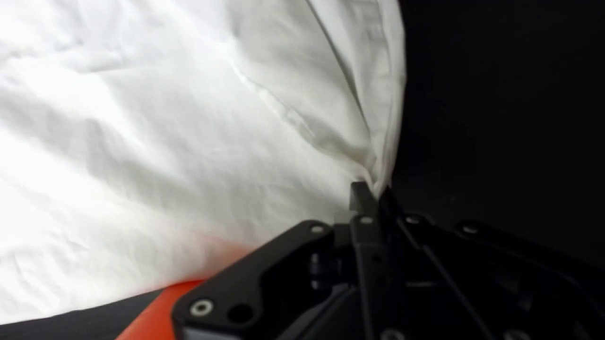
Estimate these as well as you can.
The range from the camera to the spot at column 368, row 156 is 16.2 centimetres.
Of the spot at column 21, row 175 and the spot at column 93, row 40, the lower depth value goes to the spot at column 93, row 40.
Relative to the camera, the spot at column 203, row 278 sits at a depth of 18.7 centimetres.
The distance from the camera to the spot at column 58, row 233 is 19.1 centimetres.
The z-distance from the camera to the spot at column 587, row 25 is 14.9 centimetres.
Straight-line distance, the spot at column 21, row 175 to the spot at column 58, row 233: 3.6 centimetres.
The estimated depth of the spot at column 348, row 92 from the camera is 15.6 centimetres.
